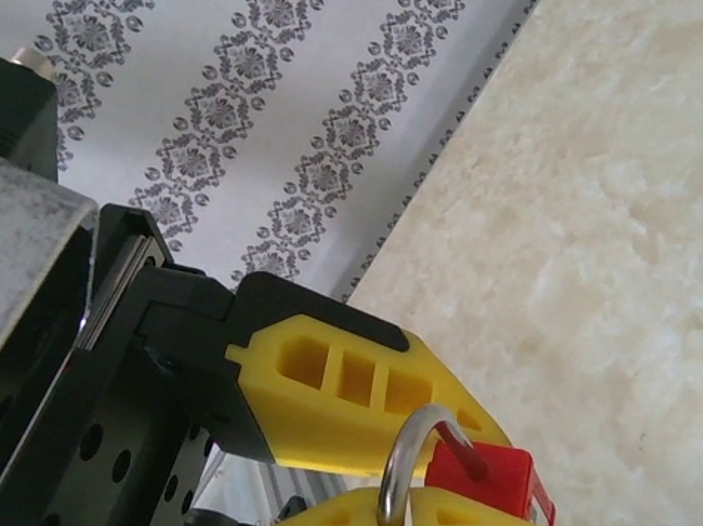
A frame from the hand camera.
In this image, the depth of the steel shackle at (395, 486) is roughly 0.080 metres.
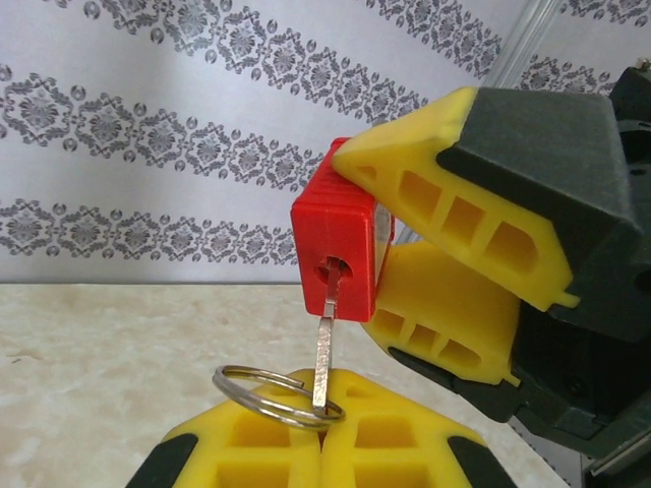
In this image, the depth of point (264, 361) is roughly 0.515 metres.
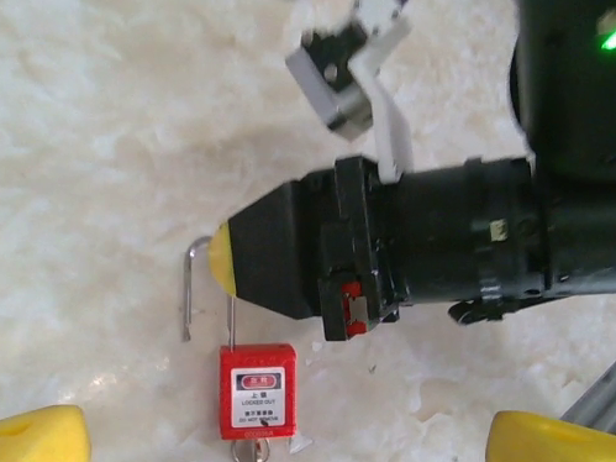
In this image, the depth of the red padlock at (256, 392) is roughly 0.249 metres.
